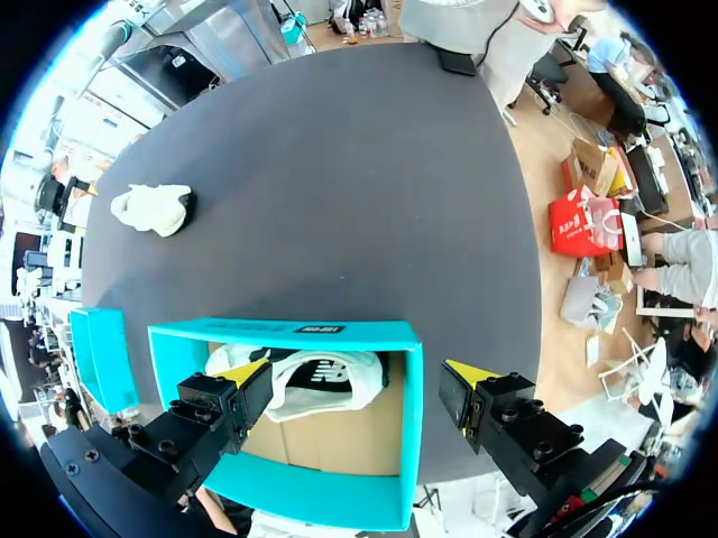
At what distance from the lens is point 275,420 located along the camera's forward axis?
225 mm

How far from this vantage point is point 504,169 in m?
0.325

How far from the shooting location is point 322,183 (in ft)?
1.198

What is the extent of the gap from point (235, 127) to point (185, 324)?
0.425 meters

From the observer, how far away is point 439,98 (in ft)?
1.143

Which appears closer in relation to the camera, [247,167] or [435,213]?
[435,213]

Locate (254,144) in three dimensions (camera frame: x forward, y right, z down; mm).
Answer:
(393, -207, -262)

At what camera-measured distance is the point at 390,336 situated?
0.228 metres

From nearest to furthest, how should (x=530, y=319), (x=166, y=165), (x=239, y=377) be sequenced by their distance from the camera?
(x=239, y=377)
(x=530, y=319)
(x=166, y=165)

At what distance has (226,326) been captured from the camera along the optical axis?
0.954 feet

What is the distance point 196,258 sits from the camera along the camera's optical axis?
39.3 cm

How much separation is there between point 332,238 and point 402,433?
0.333 metres

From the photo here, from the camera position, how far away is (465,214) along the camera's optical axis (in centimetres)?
33.1

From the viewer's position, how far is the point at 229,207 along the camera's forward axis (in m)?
0.389

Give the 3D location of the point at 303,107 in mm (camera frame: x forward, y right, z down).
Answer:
(385, -109, -339)

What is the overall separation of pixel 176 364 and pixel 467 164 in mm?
587

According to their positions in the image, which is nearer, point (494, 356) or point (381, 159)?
point (494, 356)

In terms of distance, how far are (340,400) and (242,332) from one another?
0.143 meters

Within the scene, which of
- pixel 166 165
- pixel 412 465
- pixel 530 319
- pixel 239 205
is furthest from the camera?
pixel 166 165

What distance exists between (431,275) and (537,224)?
1136 millimetres

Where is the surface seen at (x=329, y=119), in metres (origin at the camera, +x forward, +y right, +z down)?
(0.374, -0.052, -0.290)

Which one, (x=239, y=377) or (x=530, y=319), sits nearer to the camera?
(x=239, y=377)

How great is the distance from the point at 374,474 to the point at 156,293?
60.1 cm
